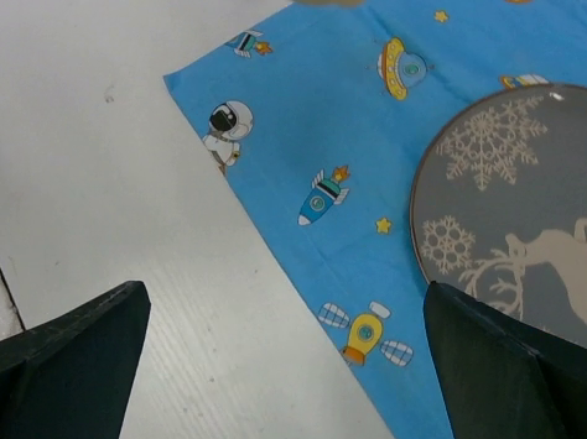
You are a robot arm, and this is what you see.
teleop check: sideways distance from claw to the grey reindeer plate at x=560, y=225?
198 mm right

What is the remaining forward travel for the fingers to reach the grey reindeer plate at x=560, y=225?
About 147 mm

